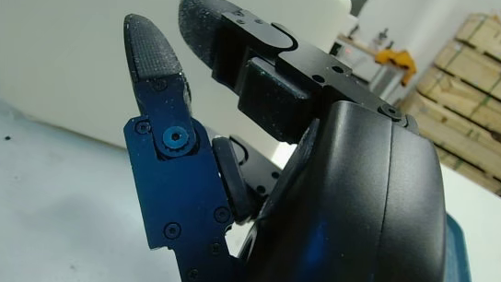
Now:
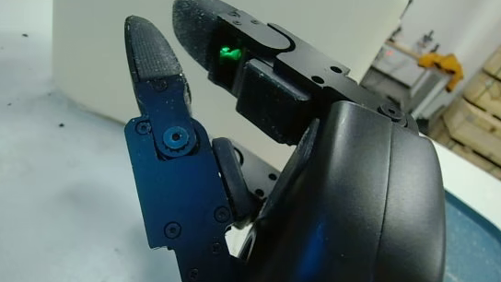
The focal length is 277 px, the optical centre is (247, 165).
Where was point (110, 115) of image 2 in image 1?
[61, 125]
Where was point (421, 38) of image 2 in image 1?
[377, 35]
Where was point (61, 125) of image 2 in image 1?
[7, 138]
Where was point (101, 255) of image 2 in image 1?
[56, 274]
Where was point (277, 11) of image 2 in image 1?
hidden
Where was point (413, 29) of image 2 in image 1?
[368, 28]
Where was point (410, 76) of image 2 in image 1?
[368, 72]
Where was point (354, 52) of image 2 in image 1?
hidden
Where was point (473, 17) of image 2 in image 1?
[424, 14]
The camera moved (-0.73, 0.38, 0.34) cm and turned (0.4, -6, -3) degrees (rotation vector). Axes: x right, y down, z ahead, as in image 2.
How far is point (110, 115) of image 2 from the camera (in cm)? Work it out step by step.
In image 1: (61, 125)
Lens distortion: small
Corrected for the turn = (61, 125) rotated by (-0.4, 6, 3) degrees = (103, 121)
Disparity in x = 103 - 110 = -7 px, too small to triangulate
Depth by eye ≈ 20.7 cm
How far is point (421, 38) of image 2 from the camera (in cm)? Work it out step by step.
In image 1: (377, 35)
Lens distortion: small
Corrected for the turn = (377, 35) rotated by (-0.4, 6, 3) degrees = (421, 38)
Disparity in x = 421 - 421 = 0 px, too small to triangulate
Depth by eye ≈ 300.1 cm
